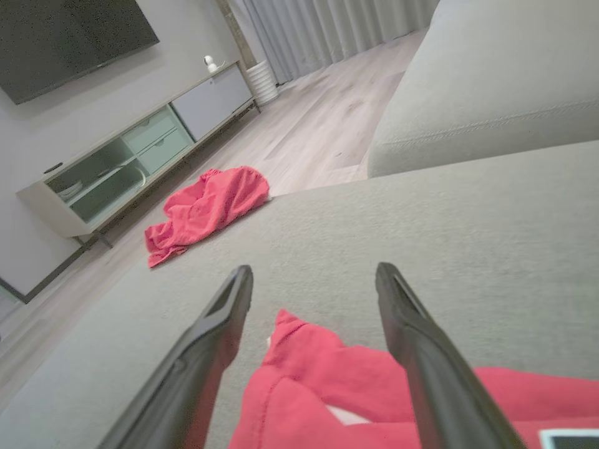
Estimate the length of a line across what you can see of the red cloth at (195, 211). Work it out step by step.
Actual span ≈ 20.7 cm
Endpoints: (145, 242), (259, 172)
Span in the image = √((259 − 145)² + (242 − 172)²) = 134 px
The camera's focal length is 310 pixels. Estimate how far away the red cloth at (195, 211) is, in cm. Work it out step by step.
Depth = focal length × actual span ÷ span in the image = 310 × 20.7 ÷ 134 = 47.9 cm
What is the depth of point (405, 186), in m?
0.345
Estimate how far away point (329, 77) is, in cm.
299.1
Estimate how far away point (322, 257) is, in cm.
29.3
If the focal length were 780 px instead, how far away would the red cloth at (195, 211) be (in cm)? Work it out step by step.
Depth = focal length × actual span ÷ span in the image = 780 × 20.7 ÷ 134 = 120.5 cm
